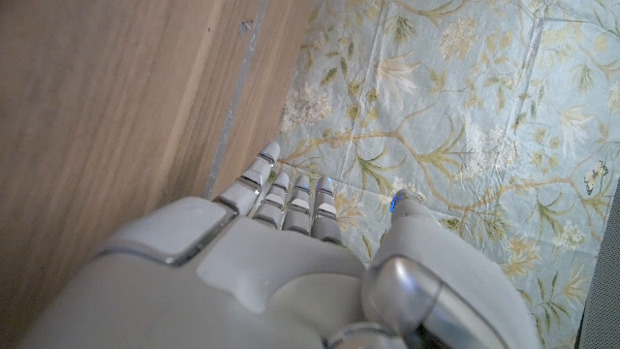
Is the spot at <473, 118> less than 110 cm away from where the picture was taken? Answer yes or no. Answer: Yes
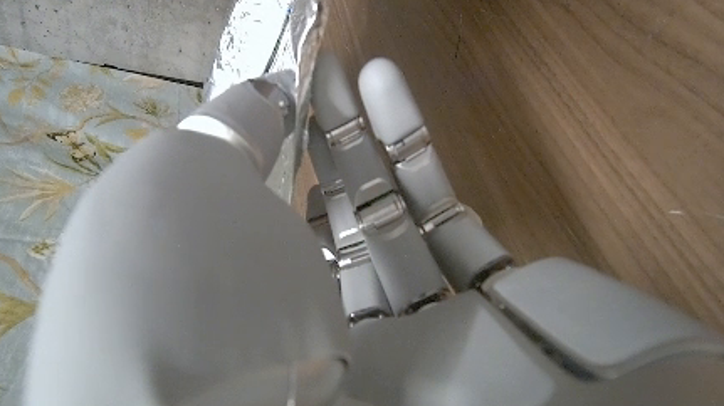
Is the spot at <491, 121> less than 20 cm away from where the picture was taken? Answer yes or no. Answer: No
